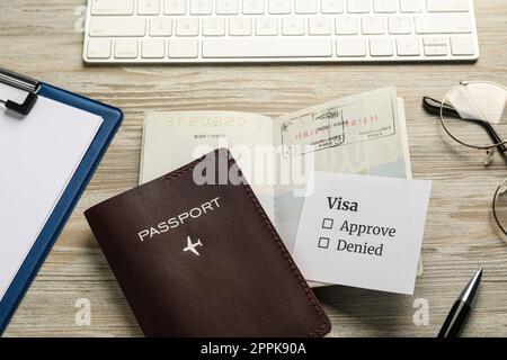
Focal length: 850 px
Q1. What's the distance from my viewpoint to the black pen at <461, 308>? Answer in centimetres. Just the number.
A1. 52.8

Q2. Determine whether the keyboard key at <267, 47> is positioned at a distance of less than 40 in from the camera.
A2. yes

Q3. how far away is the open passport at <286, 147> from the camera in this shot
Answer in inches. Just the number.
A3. 22.6

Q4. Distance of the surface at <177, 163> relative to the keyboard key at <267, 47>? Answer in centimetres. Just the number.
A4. 10.7

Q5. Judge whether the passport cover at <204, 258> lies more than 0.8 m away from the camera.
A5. no

